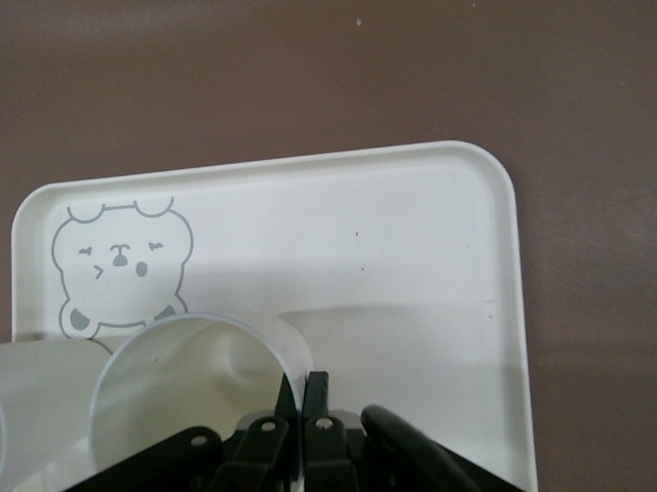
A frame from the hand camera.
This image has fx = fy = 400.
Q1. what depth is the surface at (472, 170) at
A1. 8.4 in

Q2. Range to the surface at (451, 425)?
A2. 8.3 in

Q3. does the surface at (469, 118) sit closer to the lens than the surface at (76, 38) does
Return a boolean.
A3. true

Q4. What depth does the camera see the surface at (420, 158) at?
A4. 8.6 in

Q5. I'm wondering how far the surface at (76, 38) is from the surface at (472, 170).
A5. 11.1 in

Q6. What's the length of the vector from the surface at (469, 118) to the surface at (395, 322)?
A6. 4.7 in

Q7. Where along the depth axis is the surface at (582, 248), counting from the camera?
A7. 8.1 in

